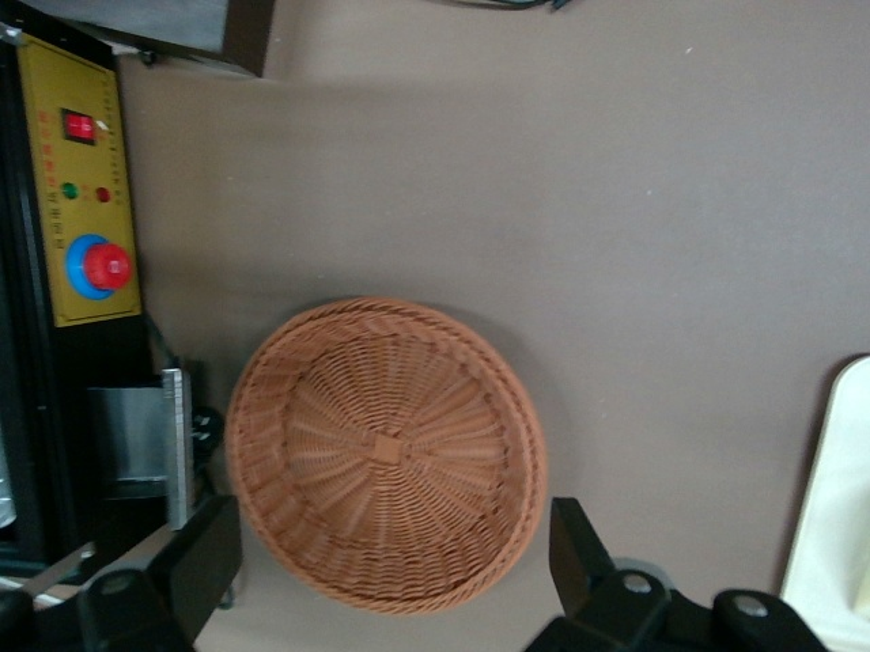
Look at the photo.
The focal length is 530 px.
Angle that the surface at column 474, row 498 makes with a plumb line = 85°
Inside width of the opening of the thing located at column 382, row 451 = 0.27 meters
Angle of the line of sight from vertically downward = 14°
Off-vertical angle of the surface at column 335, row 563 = 33°
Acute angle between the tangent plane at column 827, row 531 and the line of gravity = 89°
